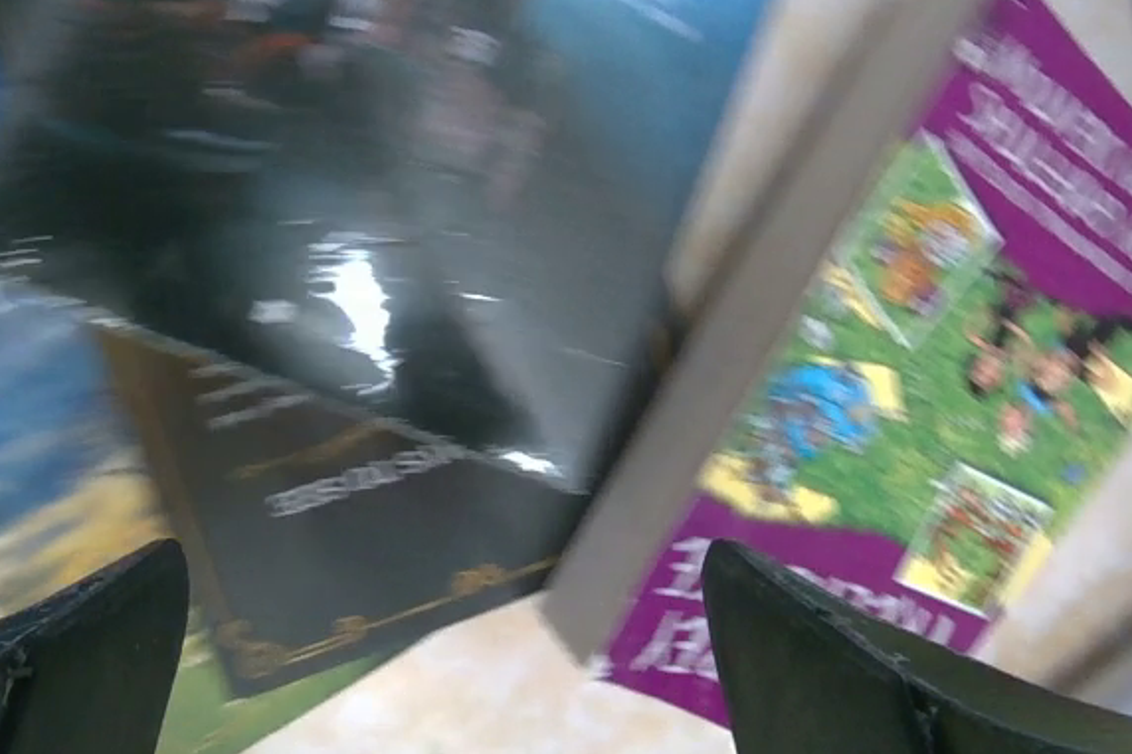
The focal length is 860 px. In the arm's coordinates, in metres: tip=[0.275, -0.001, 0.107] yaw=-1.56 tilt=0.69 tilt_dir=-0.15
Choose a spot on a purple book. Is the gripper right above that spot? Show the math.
Purple book: at (1036, 258)
Spot straight below the gripper: (412, 458)
Offset right in the image ~ 0.166 m
Offset up in the image ~ 0.052 m
Image right, in the arm's axes = (cos(yaw), sin(yaw)) = (cos(-1.56), sin(-1.56)) = (0.011, -1.000)
Image up, in the arm's axes = (-sin(yaw), cos(yaw)) = (1.000, 0.011)
Move = offset right * image right + offset up * image up = 0.166 * (0.011, -1.000) + 0.052 * (1.000, 0.011) = (0.054, -0.165) m
Goal = tip + move = (0.275, -0.001) + (0.054, -0.165) = (0.329, -0.166) m
Distance to move = sqrt(0.054**2 + (-0.165)**2) = 0.174 m
Lined up (within 0.02 m)? 0.174 >= 0.02, so no
